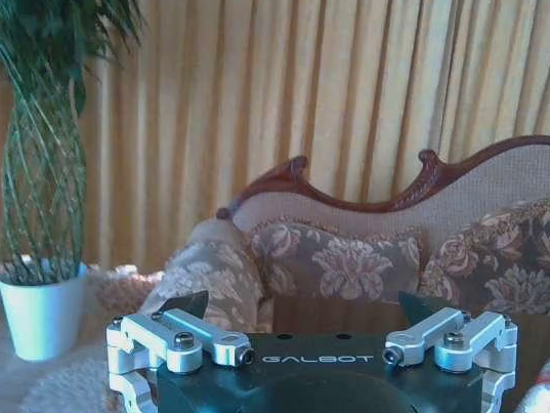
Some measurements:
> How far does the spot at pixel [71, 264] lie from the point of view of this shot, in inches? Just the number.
68.9
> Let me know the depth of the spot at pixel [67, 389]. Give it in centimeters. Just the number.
152.7
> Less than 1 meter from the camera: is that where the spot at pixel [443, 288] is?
No
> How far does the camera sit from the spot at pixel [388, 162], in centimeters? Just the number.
223.2
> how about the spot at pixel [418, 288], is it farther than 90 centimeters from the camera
Yes
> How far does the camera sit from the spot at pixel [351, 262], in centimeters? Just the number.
153.6
